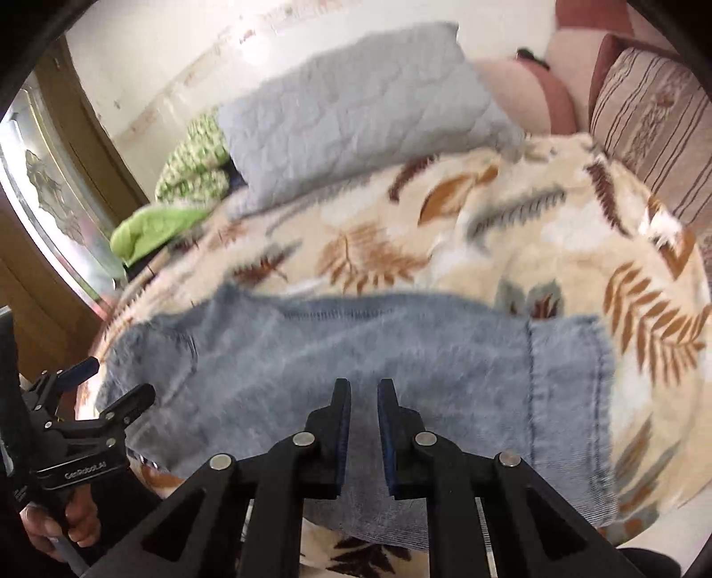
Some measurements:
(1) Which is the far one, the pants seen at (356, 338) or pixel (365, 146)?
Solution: Pixel (365, 146)
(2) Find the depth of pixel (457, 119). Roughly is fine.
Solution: 15 inches
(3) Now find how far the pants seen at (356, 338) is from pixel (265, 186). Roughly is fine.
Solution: 17 inches
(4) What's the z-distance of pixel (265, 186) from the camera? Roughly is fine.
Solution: 20 inches
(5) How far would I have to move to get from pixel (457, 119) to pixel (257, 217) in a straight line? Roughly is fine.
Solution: 18 inches
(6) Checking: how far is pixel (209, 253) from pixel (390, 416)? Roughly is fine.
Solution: 22 inches
